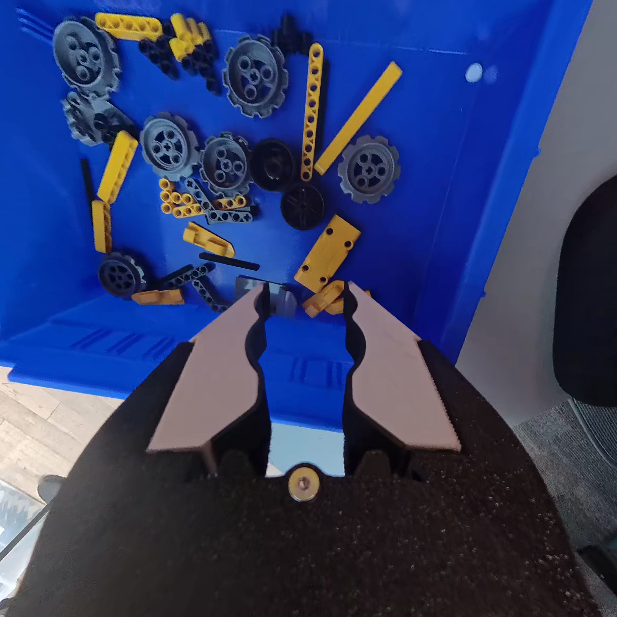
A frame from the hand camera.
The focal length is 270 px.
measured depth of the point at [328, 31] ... 15.5 cm.
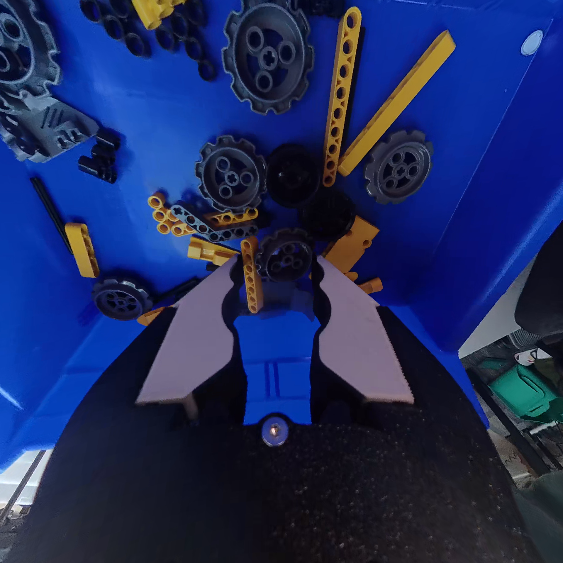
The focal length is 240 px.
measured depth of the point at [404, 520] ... 4.1 cm.
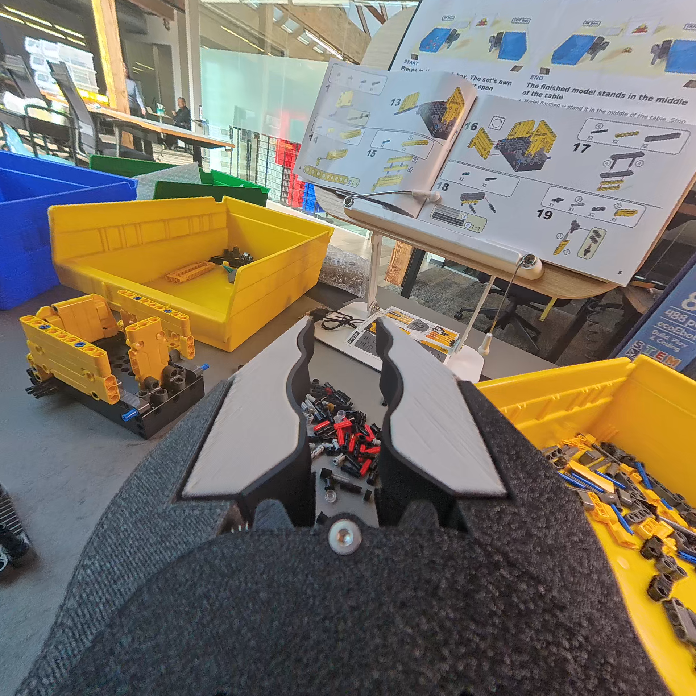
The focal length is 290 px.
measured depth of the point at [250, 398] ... 8.6 cm.
